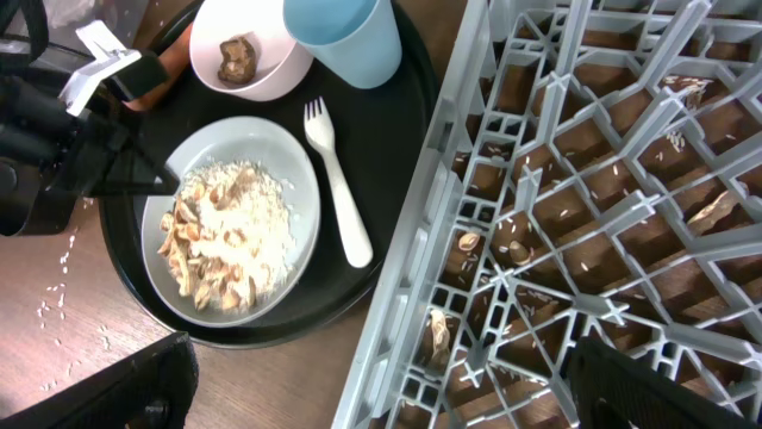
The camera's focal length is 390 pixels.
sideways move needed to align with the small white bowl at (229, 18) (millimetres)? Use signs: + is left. +147
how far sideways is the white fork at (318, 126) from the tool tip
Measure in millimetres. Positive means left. +54
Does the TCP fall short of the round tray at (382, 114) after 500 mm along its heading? No
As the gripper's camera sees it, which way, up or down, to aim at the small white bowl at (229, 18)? up
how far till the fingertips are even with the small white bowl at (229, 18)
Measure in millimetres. 344
